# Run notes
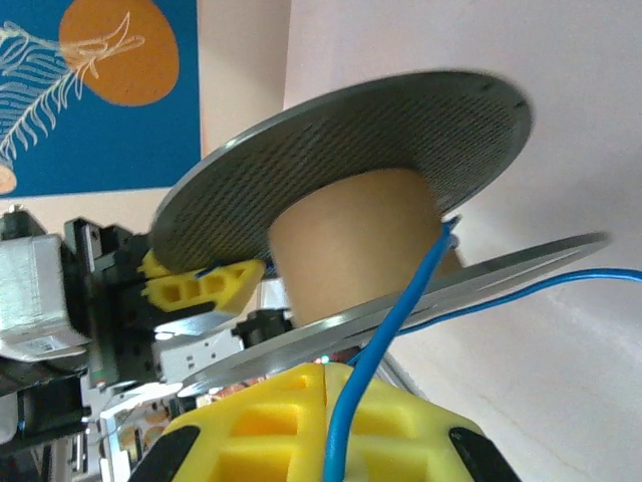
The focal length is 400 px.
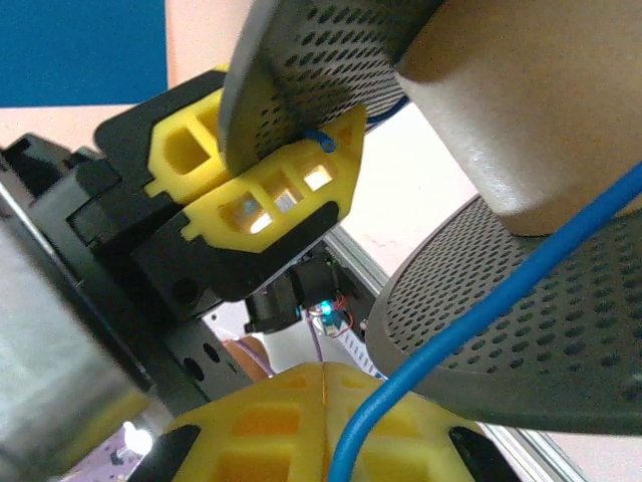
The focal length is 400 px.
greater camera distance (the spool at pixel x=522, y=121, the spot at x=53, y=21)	the spot at x=53, y=21
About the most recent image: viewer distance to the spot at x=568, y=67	7.7 cm
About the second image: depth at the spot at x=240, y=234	9.6 cm
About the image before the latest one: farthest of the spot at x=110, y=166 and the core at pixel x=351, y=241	the spot at x=110, y=166
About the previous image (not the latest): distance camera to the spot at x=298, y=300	17.7 cm
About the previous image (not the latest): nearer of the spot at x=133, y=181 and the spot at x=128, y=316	the spot at x=128, y=316
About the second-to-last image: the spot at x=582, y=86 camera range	24.9 cm
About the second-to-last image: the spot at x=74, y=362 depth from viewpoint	22.4 cm
